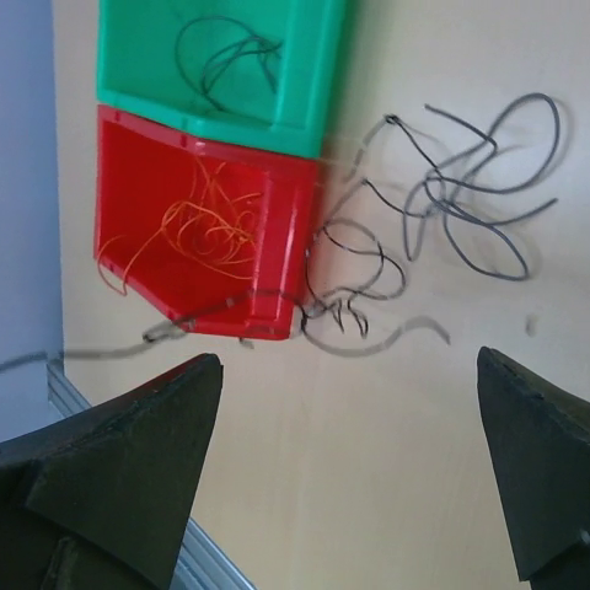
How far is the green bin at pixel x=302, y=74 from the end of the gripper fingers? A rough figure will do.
0.18 meters.
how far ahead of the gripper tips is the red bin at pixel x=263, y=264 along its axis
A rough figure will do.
0.13 meters along the approach axis.
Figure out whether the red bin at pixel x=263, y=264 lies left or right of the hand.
Left, judging by the image.
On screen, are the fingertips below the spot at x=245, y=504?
No.
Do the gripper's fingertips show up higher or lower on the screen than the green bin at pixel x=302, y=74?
The gripper's fingertips are lower in the camera image.
